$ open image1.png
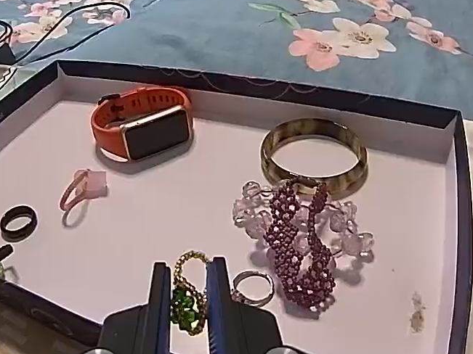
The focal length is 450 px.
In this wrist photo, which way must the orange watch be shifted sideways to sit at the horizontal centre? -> right
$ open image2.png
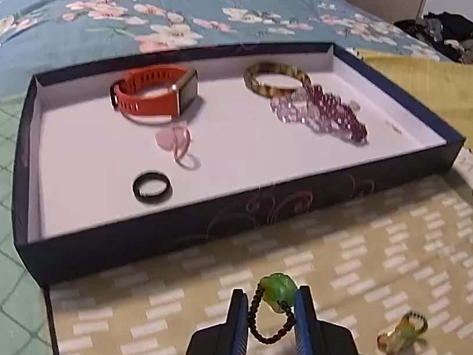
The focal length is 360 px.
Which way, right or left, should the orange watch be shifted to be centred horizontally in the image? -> right
